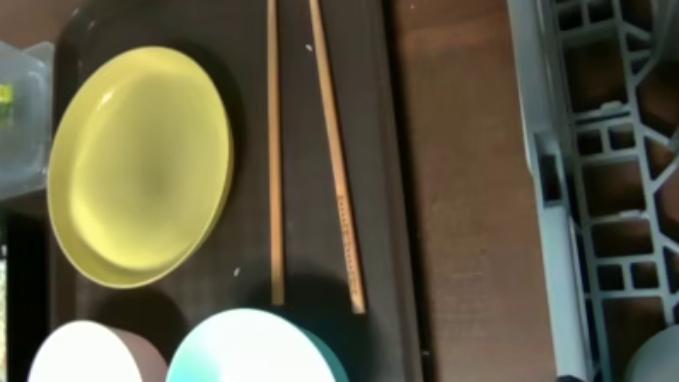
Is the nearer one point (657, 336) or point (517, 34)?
point (517, 34)

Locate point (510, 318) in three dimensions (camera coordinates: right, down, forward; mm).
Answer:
(90, 68, 305)

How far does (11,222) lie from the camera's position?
43.2 cm

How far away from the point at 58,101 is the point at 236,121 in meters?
0.193

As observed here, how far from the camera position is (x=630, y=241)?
28.2 cm

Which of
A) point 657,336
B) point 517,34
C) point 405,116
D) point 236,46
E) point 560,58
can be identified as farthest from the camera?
point 236,46

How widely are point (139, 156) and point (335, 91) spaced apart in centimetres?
17.0

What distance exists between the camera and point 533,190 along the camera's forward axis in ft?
1.025

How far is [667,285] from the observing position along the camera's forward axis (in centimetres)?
26.9

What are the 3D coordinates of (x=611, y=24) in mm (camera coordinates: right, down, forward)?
(131, -81, 296)

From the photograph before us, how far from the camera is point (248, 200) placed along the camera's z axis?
37.8cm

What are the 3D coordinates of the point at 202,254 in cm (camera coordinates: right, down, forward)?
(-9.9, 4.6, 38.6)

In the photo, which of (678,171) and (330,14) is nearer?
(678,171)

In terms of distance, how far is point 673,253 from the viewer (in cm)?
27.3

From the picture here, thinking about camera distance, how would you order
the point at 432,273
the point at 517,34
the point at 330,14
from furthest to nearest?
the point at 330,14, the point at 432,273, the point at 517,34

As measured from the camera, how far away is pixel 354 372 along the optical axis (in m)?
0.328

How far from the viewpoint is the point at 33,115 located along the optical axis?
1.539ft

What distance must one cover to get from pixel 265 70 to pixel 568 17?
188 millimetres

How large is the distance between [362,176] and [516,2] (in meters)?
0.144

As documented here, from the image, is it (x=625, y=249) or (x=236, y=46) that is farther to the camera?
(x=236, y=46)

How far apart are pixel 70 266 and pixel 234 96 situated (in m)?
0.203

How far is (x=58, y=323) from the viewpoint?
0.434 m

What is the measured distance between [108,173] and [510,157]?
0.304 meters
